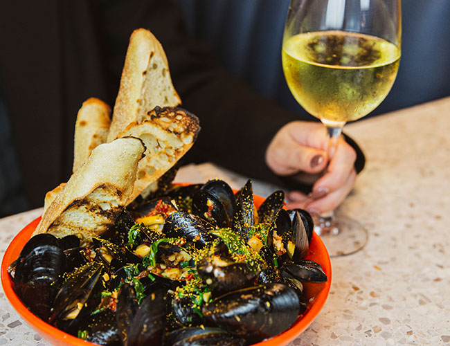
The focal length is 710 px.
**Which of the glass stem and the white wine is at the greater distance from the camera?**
glass stem

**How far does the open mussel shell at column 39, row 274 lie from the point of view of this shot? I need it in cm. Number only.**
40.5

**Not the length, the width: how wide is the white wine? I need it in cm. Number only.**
8.6

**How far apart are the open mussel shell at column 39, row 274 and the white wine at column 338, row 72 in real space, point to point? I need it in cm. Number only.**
26.6

